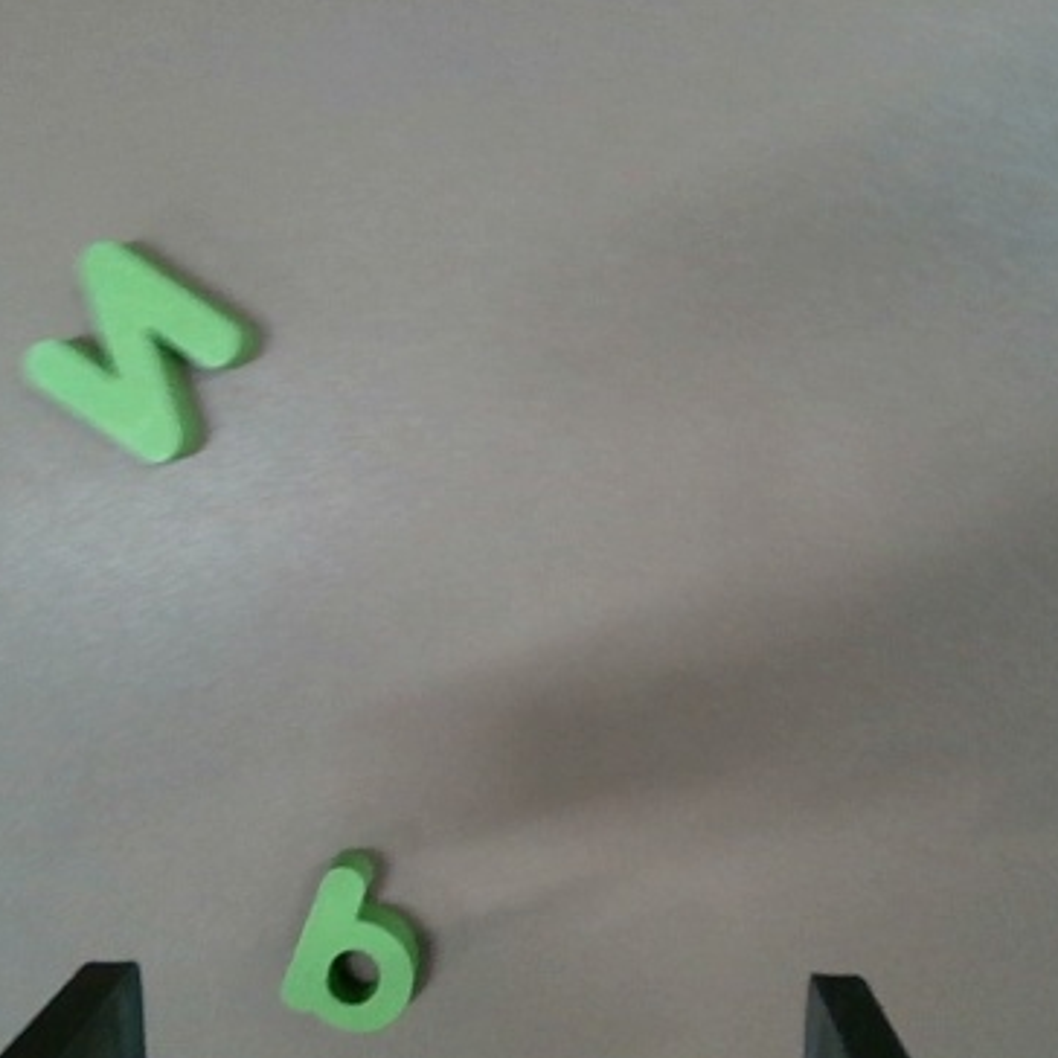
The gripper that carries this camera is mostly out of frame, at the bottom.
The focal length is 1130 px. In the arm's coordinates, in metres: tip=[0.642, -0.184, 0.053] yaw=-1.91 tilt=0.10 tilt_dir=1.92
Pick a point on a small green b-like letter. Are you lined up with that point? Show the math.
Small green b-like letter: pixel (347, 925)
Going straight down, the gripper lands at: (516, 873)
Error right in the image: about -0.032 m
Error up in the image: about -0.007 m
Image right, in the arm's axes = (cos(yaw), sin(yaw)) = (cos(-1.91), sin(-1.91)) = (-0.333, -0.943)
Image up, in the arm's axes = (-sin(yaw), cos(yaw)) = (0.943, -0.333)
Move = error right * image right + error up * image up = -0.032 * (-0.333, -0.943) + (-0.007) * (0.943, -0.333) = (0.004, 0.033) m
New position = tip + move = (0.642, -0.184) + (0.004, 0.033) = (0.646, -0.151) m
Length of the move = sqrt(0.004^2 + 0.033^2) = 0.033 m
Lined up (within 0.02 m)? 0.033 >= 0.02, so no
